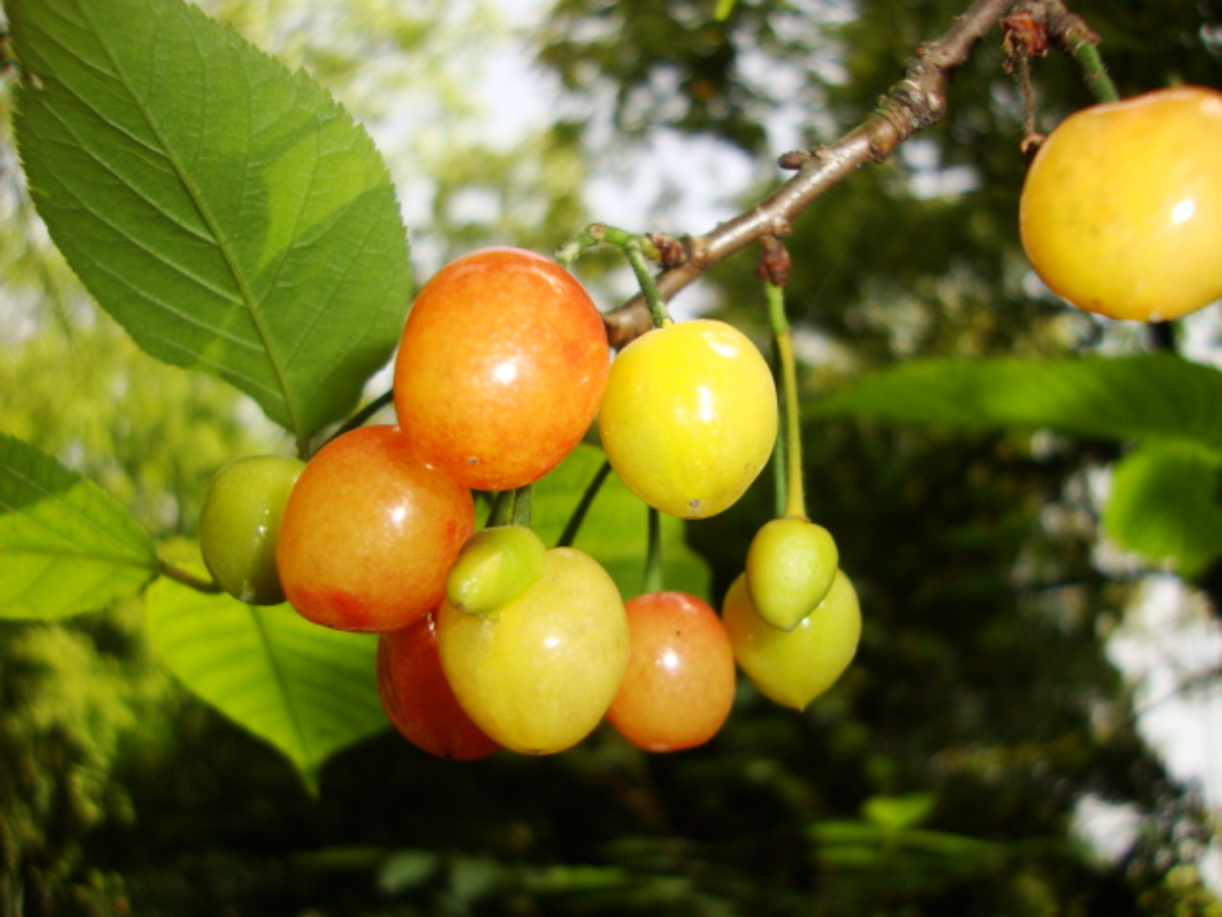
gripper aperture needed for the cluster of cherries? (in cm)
5.0 cm
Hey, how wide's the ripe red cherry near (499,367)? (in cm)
1.8 cm
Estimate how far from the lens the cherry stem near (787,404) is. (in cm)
12.9 cm
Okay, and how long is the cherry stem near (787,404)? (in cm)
2.2 cm
